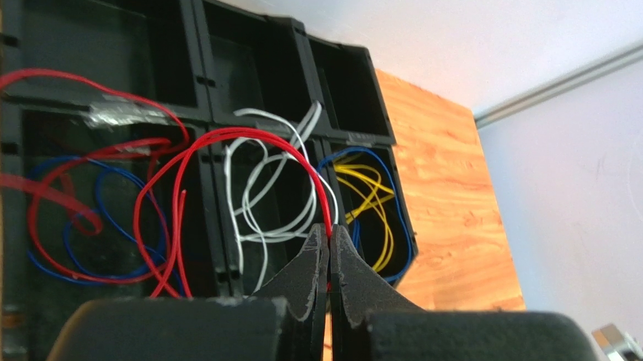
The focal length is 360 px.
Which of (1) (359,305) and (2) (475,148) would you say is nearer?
(1) (359,305)

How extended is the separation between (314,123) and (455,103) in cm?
58.7

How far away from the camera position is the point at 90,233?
0.275 metres

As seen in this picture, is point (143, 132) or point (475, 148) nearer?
point (143, 132)

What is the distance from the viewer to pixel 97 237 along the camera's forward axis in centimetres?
27.8

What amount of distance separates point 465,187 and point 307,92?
1.574 feet

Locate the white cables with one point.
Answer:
[251, 195]

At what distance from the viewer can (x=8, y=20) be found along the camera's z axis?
21.3 cm

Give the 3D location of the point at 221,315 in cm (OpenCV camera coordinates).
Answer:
(-0.9, 1.2, 3.2)

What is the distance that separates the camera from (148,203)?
0.310m

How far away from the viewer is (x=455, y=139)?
760 mm

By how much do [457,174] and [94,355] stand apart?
749 millimetres

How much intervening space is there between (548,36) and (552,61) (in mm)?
108

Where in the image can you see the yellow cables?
(369,191)

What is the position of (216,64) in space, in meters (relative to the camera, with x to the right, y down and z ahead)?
(-0.116, -0.129, 0.403)

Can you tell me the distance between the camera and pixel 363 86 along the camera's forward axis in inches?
18.61

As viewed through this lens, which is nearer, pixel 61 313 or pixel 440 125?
pixel 61 313

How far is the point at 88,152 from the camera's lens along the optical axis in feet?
0.920

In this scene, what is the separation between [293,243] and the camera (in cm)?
37.3
